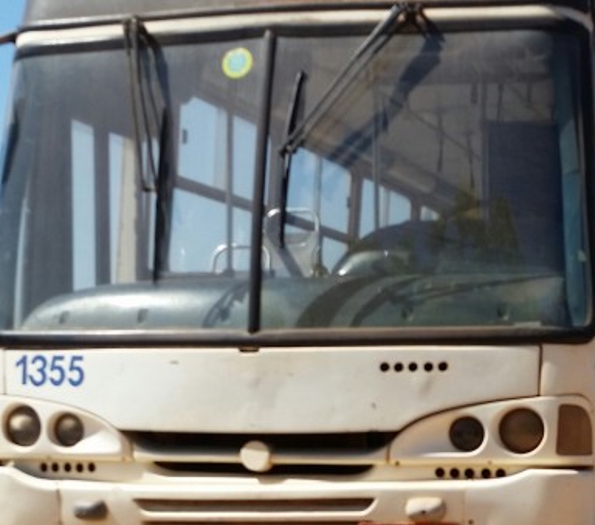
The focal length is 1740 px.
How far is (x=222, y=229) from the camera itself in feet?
24.0

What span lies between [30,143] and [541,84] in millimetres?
2261

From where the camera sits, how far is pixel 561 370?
22.5ft

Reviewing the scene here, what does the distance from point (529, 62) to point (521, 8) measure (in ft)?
0.76

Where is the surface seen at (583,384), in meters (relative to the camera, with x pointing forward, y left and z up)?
(6.92, -1.14, -0.49)

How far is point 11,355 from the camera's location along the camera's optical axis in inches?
291

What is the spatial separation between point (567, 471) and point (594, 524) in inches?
11.3

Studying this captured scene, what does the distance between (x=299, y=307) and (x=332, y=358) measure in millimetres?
281

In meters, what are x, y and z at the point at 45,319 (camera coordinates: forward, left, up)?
(7.43, 1.07, -0.24)

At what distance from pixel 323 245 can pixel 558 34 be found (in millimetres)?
1325

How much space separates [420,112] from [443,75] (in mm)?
183

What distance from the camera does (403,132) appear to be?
7.29 m

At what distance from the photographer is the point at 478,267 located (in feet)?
23.2

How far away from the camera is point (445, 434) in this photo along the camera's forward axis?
272 inches

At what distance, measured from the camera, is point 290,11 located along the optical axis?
294 inches

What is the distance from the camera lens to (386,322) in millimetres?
7013

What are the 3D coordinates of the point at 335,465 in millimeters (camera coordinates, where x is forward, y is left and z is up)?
(6982, -153, -818)

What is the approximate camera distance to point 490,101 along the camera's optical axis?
7229 millimetres
